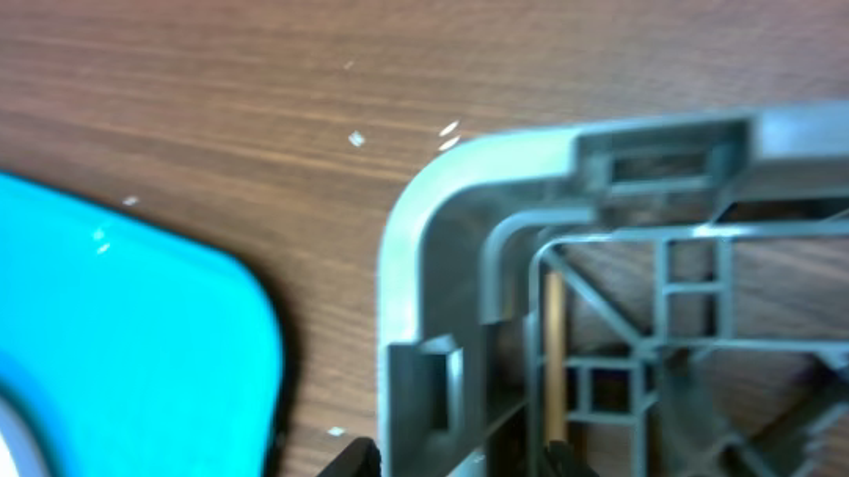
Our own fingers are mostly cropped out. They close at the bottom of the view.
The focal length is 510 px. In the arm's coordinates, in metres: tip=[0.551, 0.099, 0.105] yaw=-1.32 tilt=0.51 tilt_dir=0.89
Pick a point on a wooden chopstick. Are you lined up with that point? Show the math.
Wooden chopstick: at (553, 353)
Spot straight below the gripper: (542, 369)
Error right in the image ≈ 0.004 m
Error up in the image ≈ 0.006 m
Image right, in the arm's axes = (cos(yaw), sin(yaw)) = (cos(-1.32), sin(-1.32)) = (0.248, -0.969)
Image up, in the arm's axes = (-sin(yaw), cos(yaw)) = (0.969, 0.248)
Move = error right · image right + error up · image up = 0.004 · (0.248, -0.969) + 0.006 · (0.969, 0.248) = (0.007, -0.002) m
Goal = tip + move = (0.551, 0.099) + (0.007, -0.002) = (0.558, 0.097) m
Length of the move = √(0.007² + (-0.002)²) = 0.007 m
Lined up (within 0.02 m)? 0.007 < 0.02, so yes
